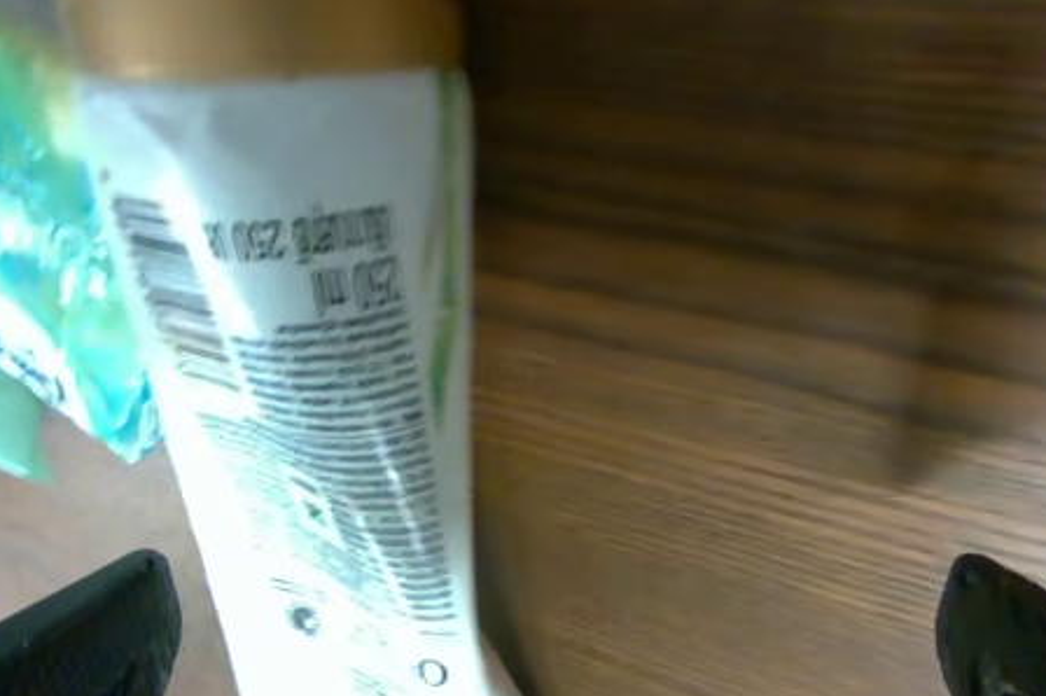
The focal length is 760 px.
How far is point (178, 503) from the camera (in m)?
0.195
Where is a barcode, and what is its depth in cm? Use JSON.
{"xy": [169, 276], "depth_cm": 8.8}
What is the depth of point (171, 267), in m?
0.086
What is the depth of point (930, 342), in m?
0.099
